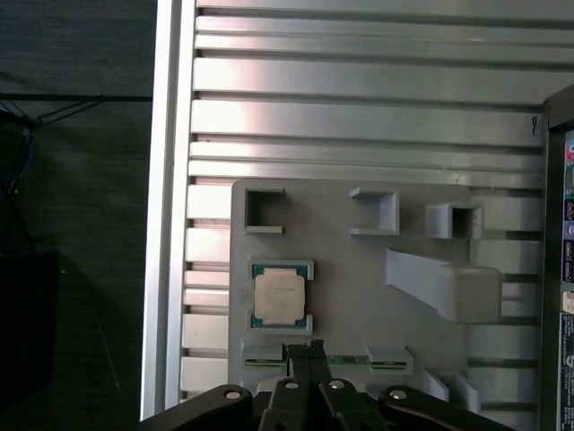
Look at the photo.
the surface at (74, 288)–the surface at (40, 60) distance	0.79 m.
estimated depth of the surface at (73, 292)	1.17 m.
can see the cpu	True.
